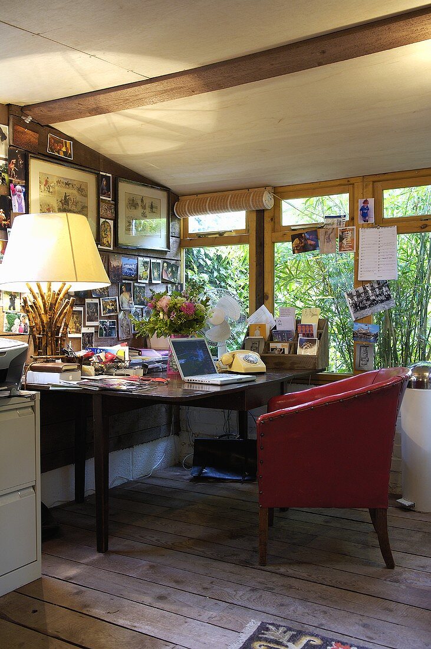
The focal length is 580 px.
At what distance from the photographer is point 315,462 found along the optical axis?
247 centimetres

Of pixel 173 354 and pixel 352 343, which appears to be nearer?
pixel 173 354

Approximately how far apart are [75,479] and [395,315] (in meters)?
2.22

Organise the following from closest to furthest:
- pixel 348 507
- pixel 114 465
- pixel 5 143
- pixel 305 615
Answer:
1. pixel 305 615
2. pixel 348 507
3. pixel 5 143
4. pixel 114 465

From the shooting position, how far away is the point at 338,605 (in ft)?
7.11

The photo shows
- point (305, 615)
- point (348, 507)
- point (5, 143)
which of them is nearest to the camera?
point (305, 615)

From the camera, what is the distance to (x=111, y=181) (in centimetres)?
376

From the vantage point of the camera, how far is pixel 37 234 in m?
2.88

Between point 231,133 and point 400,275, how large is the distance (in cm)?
138

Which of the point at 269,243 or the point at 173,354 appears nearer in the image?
the point at 173,354

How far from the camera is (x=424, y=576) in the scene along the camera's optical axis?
2.42 m

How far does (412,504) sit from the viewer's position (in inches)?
129

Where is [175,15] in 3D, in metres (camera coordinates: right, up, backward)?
(-0.15, 1.16, -2.17)

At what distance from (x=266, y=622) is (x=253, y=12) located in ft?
7.25

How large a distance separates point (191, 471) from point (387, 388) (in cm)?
188

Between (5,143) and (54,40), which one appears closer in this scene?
(54,40)

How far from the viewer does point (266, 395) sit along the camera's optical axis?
310 centimetres

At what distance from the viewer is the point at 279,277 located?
410 centimetres

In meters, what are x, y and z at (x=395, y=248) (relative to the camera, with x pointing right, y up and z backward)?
(1.14, 0.48, -3.67)

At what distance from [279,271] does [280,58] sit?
5.97 ft

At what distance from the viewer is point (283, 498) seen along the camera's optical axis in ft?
8.21

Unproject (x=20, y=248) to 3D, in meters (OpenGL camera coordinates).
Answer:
(-0.96, 0.37, -2.86)

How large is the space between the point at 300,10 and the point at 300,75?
1.75 ft
